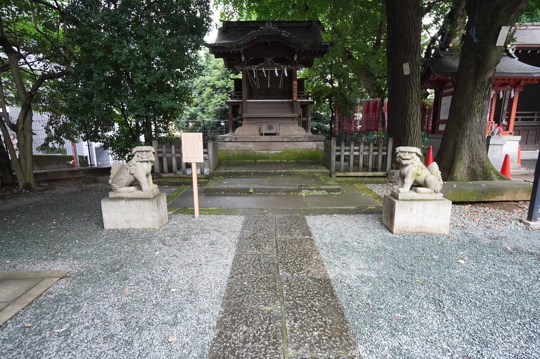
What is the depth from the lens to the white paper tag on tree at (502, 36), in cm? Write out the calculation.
Edges: (506, 26), (499, 46)
Real span across the view: about 41.9 cm
Apparent span = sqrt((506 - 499)^2 + (46 - 26)^2) = 21 px
Focal length: about 270 px
Depth = focal length * real span / apparent span = 270 * 41.9 / 21 = 538.7 cm
